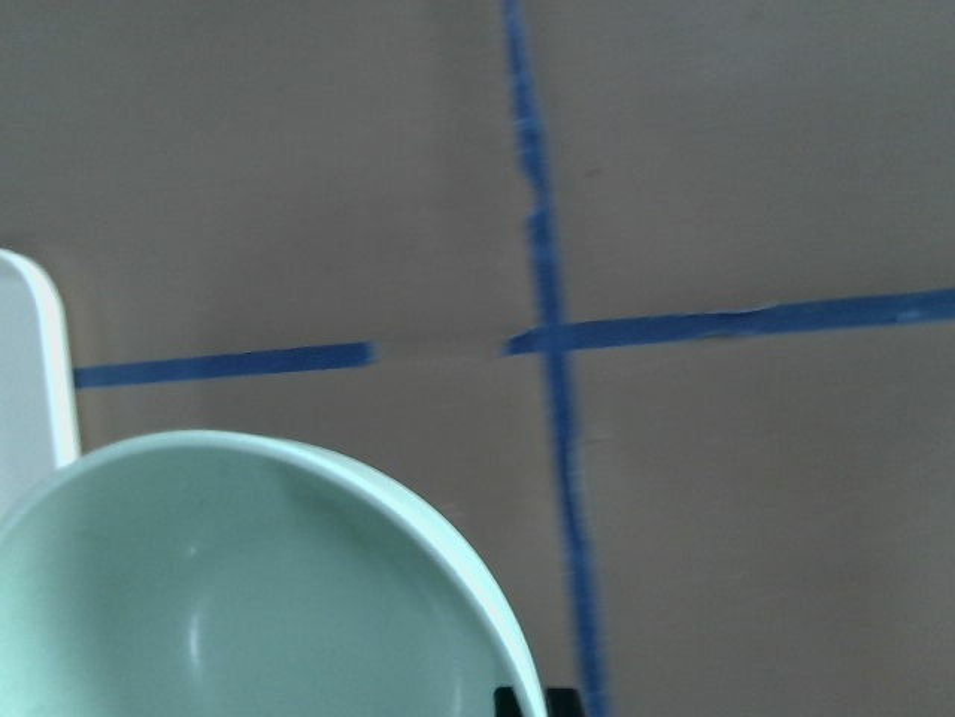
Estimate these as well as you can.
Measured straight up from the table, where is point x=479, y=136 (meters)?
~0.000 meters
